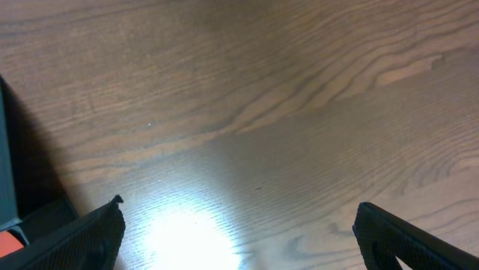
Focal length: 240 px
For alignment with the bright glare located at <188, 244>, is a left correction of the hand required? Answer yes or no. Yes.
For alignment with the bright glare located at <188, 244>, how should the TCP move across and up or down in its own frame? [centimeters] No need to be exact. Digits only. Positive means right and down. [-7, 22]
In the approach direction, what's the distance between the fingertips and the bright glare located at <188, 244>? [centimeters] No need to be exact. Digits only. 18
